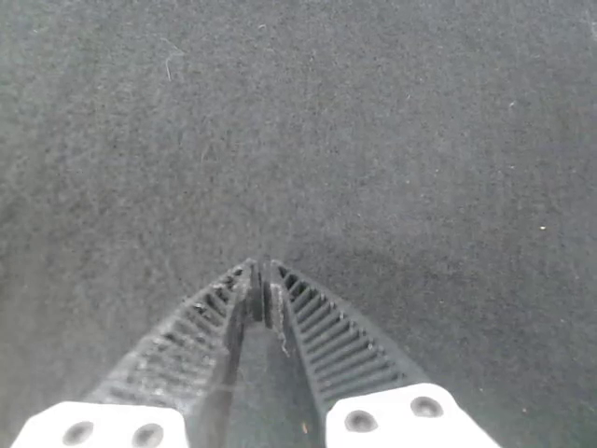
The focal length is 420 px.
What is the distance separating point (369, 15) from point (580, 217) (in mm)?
107

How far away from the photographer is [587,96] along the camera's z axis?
0.523 ft

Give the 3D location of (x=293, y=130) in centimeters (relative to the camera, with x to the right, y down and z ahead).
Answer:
(0.0, -3.2, 15.3)

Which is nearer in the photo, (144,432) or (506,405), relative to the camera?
(144,432)

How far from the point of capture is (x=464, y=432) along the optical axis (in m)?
0.071

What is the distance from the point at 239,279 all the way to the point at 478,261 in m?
0.085

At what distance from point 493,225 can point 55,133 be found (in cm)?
15.8

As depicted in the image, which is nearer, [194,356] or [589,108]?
[194,356]

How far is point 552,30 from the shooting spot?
0.537 ft

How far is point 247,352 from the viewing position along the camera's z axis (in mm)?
139

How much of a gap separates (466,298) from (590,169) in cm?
6.7

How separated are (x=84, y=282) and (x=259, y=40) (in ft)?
0.349

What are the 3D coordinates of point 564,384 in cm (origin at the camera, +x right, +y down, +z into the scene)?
(9.0, 5.5, 14.0)

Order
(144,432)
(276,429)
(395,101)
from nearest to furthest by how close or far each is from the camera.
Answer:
(144,432)
(276,429)
(395,101)

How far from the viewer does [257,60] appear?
0.158 metres

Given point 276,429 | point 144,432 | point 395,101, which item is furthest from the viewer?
point 395,101

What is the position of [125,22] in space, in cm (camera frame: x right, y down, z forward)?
(-6.3, -7.3, 15.9)

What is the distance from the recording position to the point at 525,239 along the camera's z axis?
14.9 cm

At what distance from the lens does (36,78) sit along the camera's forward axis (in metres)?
0.154

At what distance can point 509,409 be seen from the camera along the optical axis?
0.455 feet

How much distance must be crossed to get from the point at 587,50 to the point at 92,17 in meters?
0.188

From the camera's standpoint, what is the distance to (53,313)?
14.0 cm
